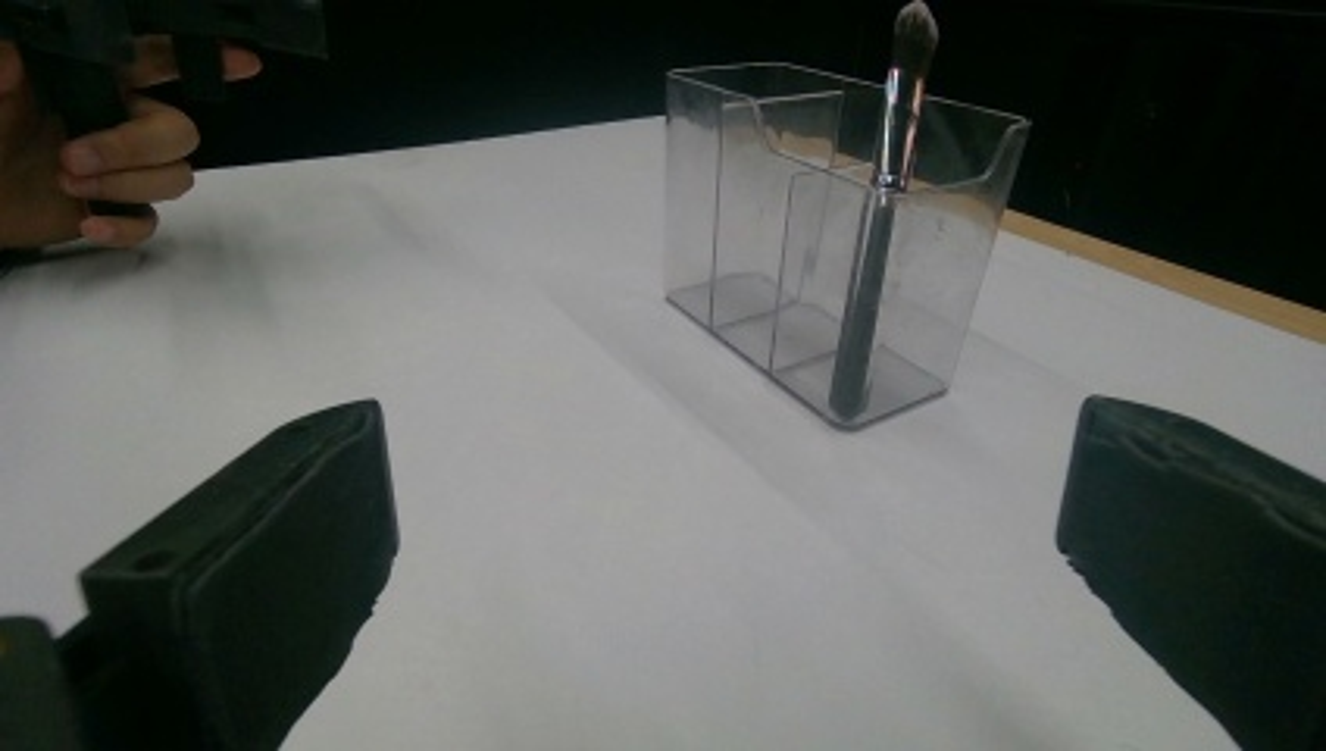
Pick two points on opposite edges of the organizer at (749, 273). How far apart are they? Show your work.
True span ~ 13.0 cm
Edge pixels: (668, 212), (979, 283)
Span in pixels = sqrt((979 - 668)**2 + (283 - 212)**2) = 319 px
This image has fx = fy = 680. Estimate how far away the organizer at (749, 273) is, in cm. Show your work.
Distance = focal length * true span / span in pixels = 680 * 13.0 / 319 = 27.7 cm
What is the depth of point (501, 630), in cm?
17.2
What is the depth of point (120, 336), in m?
0.286
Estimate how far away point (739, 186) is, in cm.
25.1
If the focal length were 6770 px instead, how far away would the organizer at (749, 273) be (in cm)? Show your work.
Distance = focal length * true span / span in pixels = 6770 * 13.0 / 319 = 275.9 cm
